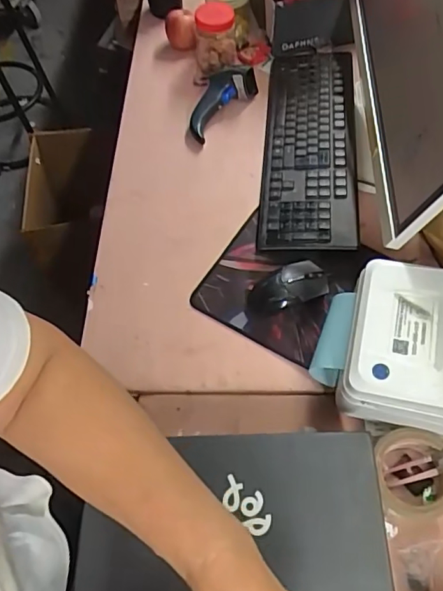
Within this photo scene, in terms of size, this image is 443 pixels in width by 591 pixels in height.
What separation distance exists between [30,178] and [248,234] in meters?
0.78

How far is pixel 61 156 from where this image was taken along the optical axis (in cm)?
126.4

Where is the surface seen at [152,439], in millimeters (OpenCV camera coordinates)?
(-47, 97, 354)

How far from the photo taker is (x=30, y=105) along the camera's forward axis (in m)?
1.76

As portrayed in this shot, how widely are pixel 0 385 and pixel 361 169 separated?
0.64m

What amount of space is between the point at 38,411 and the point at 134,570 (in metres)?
0.22

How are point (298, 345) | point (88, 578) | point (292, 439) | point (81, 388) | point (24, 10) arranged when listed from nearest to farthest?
point (81, 388)
point (88, 578)
point (292, 439)
point (298, 345)
point (24, 10)

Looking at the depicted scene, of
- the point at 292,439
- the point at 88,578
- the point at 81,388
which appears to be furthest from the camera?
the point at 292,439

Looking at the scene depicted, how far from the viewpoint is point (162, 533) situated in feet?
1.08

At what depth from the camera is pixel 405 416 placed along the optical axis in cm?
55.9

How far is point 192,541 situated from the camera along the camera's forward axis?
316mm

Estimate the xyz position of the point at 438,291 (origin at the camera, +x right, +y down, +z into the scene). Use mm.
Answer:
(249, -5, 571)

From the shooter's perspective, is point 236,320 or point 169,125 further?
point 169,125

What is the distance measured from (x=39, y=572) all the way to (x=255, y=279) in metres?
0.44

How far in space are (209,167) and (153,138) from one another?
113 mm

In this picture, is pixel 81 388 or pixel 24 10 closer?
pixel 81 388

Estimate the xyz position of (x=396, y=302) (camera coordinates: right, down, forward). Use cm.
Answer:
(20.2, 0.8, 57.7)

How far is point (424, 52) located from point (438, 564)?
37.52 inches

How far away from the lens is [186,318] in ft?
2.32

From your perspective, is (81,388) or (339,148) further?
(339,148)

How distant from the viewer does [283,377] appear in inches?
26.26

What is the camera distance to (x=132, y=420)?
0.35m

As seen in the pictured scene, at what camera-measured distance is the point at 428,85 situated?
1.11 metres
